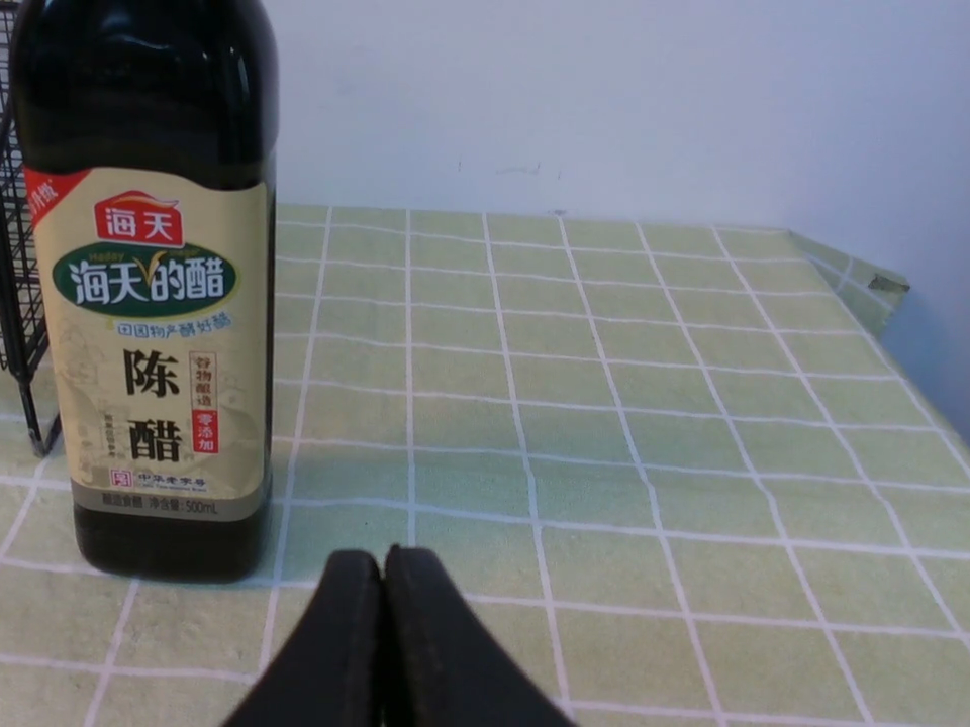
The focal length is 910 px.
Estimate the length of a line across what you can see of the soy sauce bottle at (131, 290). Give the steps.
True size ~ 6.1 cm
Opposite edges: (42, 290), (272, 290)
Size in pixels = 272 - 42 = 230 px
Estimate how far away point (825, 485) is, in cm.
37.9
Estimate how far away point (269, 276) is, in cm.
25.7
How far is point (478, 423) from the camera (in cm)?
39.9
